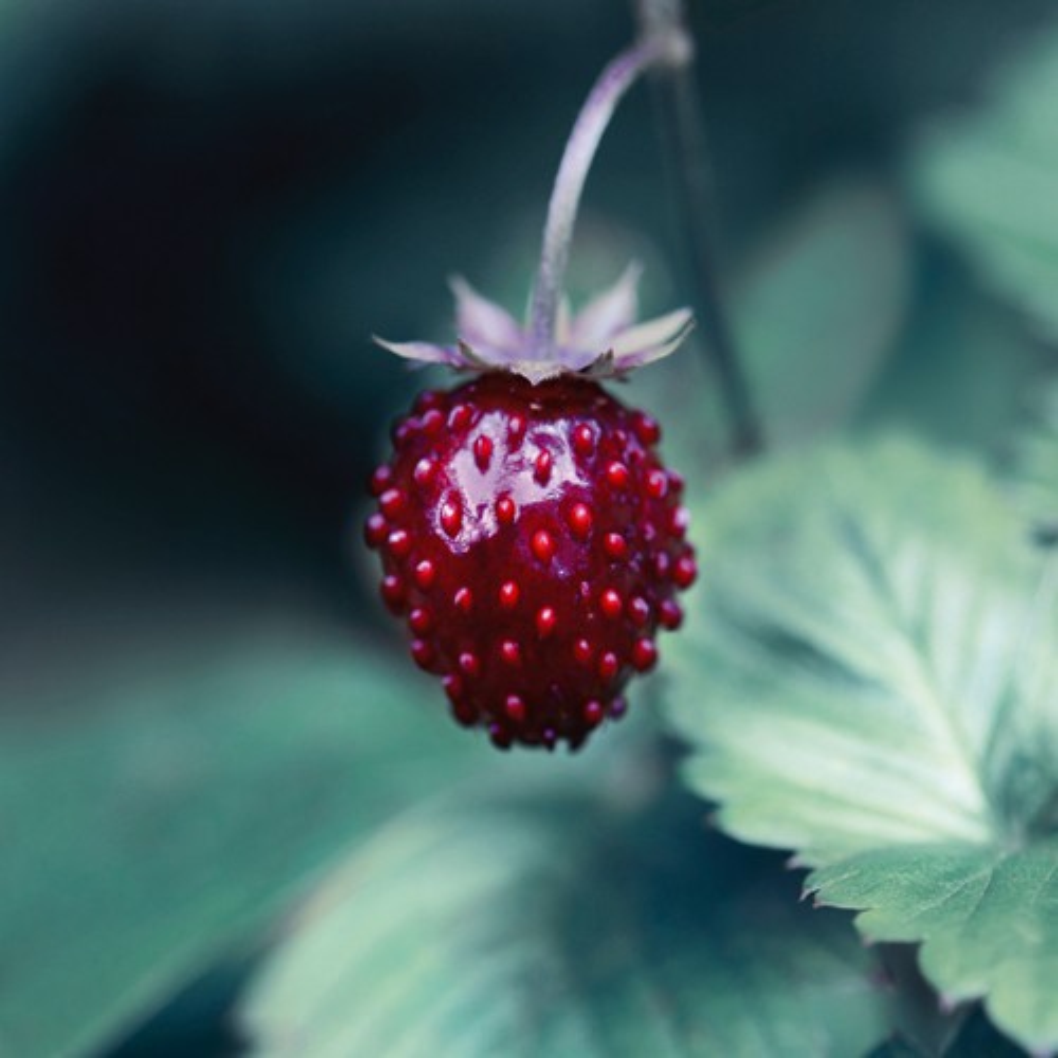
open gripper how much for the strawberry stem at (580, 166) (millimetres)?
1
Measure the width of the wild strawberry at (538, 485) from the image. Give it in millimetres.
11
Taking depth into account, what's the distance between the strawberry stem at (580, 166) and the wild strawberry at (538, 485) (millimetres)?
12
